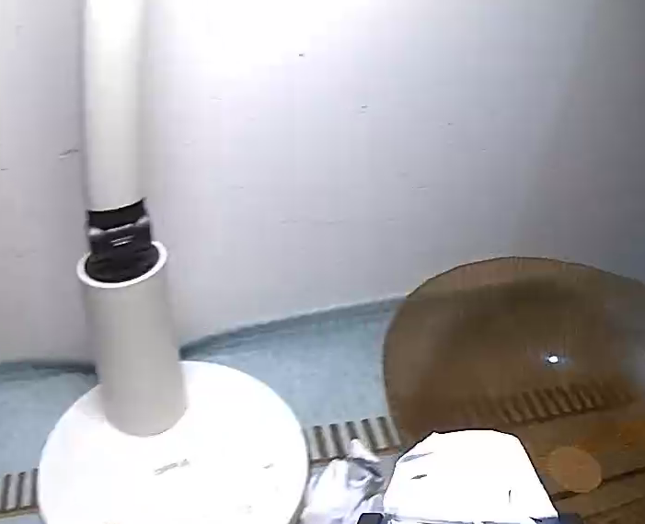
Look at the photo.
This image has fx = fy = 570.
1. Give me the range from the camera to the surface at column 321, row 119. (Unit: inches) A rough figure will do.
13
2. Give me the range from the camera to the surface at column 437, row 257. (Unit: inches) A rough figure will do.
16
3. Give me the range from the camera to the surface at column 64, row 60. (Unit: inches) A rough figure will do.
11
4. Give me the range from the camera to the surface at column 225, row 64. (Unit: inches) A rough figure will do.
12
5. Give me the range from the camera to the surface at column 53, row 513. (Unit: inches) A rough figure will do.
10
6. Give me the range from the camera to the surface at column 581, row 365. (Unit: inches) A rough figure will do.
15
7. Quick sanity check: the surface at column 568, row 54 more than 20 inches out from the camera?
no
